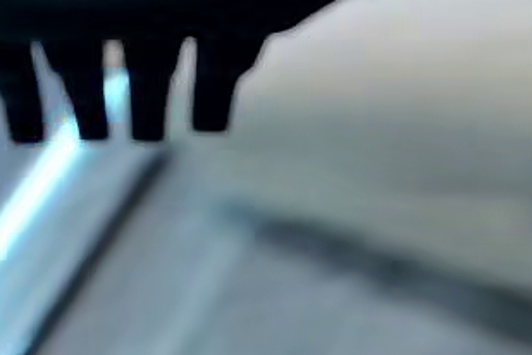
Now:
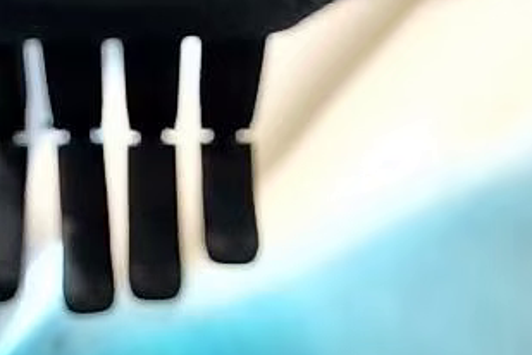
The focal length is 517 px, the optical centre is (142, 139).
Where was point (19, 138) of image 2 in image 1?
moved
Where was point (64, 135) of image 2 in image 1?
moved
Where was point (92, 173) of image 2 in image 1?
moved
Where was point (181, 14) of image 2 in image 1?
on the gripper
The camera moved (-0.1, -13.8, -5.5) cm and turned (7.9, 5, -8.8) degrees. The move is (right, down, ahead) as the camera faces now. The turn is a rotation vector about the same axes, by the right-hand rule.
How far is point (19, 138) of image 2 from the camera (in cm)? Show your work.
In image 1: it moved, so can't triangulate
Estimated depth: about 12.8 cm
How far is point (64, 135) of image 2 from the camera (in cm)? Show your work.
In image 1: it moved, so can't triangulate
Estimated depth: about 12.4 cm
